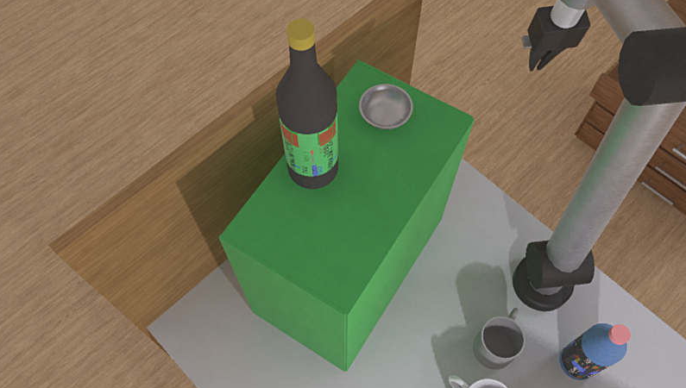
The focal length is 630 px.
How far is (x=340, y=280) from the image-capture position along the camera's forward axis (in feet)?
2.84

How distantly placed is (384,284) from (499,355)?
324 millimetres

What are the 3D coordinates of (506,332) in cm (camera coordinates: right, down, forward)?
(31.0, 26.3, 119.5)

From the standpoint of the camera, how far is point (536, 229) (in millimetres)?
1309

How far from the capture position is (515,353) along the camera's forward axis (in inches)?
45.72

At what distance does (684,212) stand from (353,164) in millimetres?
1717

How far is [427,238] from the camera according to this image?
126.1 cm

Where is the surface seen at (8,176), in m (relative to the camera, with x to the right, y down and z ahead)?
(-1.220, -0.064, 2.291)

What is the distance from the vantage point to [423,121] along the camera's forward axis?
0.98 m

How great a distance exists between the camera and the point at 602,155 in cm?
86.6

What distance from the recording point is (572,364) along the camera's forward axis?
3.705 ft

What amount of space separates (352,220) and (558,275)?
0.43m

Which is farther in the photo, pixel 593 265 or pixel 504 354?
pixel 504 354

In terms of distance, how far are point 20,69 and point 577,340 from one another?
7.653 ft

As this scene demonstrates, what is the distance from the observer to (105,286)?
3.294 ft

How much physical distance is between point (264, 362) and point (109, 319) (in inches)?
41.81

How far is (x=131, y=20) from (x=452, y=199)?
185.4 centimetres

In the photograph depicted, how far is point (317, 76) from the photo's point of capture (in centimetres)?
73.6

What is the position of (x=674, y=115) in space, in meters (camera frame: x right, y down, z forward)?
(0.401, -0.094, 0.763)
